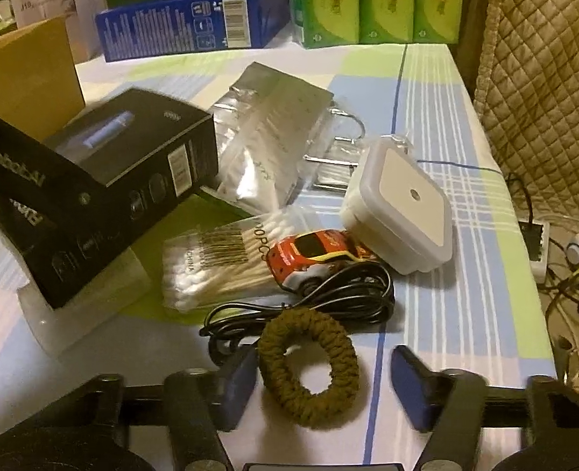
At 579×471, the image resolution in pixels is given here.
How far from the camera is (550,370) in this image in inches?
6.58

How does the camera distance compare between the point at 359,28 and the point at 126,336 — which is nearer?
the point at 126,336

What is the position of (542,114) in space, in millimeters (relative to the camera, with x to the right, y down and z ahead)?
(452, -227, 603)

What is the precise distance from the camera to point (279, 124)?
0.979ft

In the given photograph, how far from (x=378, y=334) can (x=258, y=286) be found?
67 millimetres

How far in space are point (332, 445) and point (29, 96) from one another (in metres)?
0.442

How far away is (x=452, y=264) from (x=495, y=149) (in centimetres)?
54.2

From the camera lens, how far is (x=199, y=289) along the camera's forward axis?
208mm

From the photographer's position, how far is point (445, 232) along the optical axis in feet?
0.706

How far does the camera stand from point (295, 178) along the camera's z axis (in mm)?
287

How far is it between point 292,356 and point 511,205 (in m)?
0.198

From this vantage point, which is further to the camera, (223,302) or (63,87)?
(63,87)

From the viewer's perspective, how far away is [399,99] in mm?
395

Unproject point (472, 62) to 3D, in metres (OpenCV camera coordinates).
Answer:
(0.307, -0.302, 0.594)

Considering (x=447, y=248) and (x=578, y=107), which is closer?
(x=447, y=248)

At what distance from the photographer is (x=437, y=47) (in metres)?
0.533

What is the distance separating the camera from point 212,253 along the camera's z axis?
21.8 cm

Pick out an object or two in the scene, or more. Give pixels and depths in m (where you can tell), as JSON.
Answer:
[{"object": "white square plug", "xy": [399, 208], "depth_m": 0.203}, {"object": "black cable", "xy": [324, 300]}, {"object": "brown cardboard box", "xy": [1, 100], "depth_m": 0.317}, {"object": "brown hair tie", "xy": [308, 364]}, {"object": "blue box", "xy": [195, 20], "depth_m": 0.523}, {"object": "small red toy car", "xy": [316, 252], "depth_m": 0.198}]
